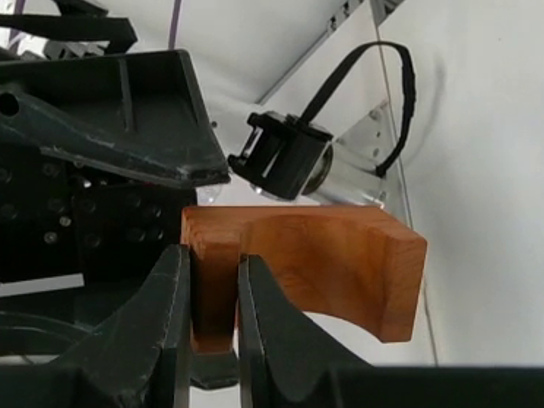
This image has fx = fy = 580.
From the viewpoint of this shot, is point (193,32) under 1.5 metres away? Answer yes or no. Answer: Yes
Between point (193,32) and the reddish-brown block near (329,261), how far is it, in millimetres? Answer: Roughly 817 millimetres.
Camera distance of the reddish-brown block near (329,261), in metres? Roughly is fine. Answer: It's about 0.16 metres away.
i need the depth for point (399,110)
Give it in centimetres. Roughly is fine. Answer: Around 66 centimetres.
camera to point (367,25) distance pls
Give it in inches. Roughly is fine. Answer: About 31 inches.
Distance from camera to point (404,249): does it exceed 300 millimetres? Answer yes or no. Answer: No
